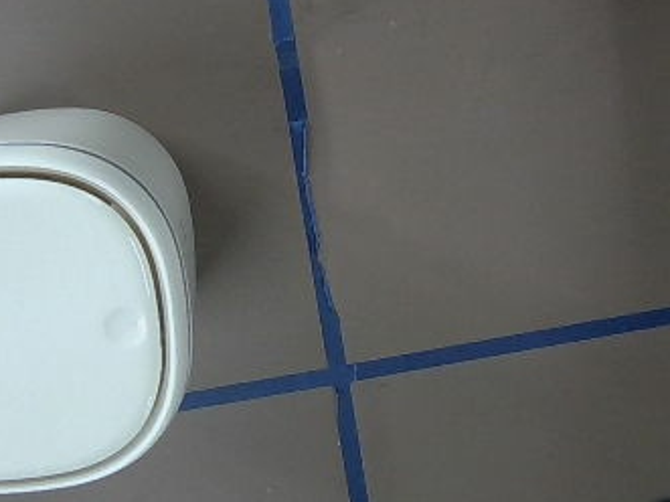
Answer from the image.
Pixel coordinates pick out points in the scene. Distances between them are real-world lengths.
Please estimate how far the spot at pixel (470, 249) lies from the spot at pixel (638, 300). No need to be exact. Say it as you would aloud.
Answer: nine centimetres
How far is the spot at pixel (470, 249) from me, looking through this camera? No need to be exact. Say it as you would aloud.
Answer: forty-eight centimetres
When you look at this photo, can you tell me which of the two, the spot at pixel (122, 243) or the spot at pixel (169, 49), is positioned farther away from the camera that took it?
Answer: the spot at pixel (169, 49)
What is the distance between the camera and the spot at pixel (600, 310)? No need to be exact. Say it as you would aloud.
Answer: fifty centimetres
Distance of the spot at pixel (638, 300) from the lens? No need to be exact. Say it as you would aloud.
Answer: fifty centimetres
